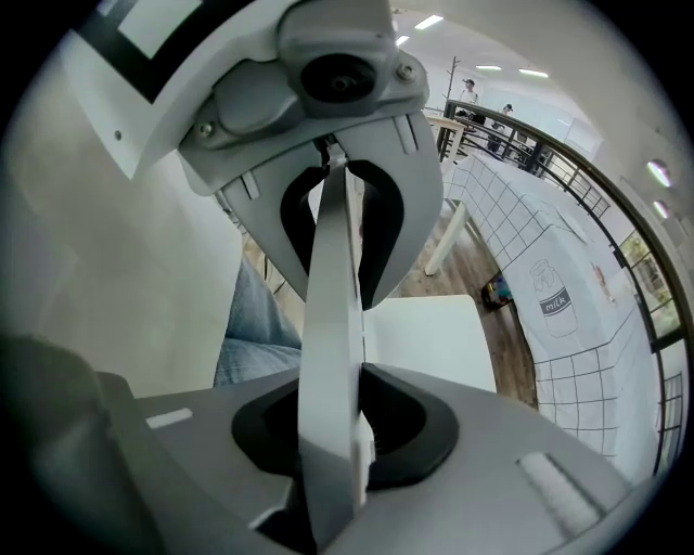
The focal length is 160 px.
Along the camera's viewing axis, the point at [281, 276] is 1090mm out.
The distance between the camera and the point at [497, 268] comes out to 1068mm.
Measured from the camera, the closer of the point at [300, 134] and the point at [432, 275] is the point at [300, 134].
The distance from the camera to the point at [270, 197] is 62mm.
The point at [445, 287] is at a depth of 981mm.
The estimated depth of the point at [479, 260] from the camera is 1096mm.
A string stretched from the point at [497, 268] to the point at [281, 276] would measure 1691mm.
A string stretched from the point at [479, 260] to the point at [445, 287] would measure 482mm.
